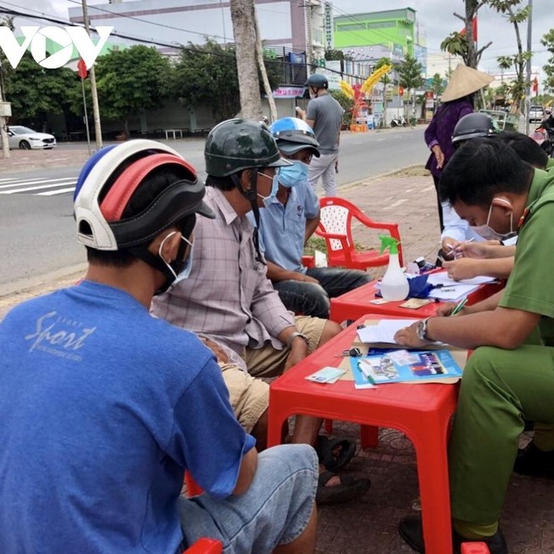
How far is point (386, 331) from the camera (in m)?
2.53
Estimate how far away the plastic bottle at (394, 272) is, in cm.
307.0
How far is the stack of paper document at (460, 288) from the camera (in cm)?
318.8
